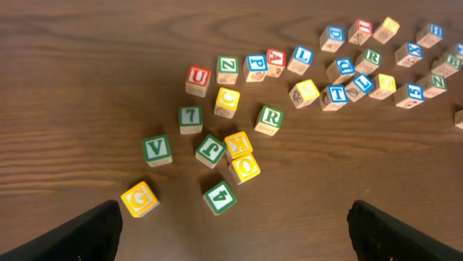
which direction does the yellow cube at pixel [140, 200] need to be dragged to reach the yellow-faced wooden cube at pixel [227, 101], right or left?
Right
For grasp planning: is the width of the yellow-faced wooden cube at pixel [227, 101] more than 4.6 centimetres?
No
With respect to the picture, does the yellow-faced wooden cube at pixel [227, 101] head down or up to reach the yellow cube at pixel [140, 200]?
Down
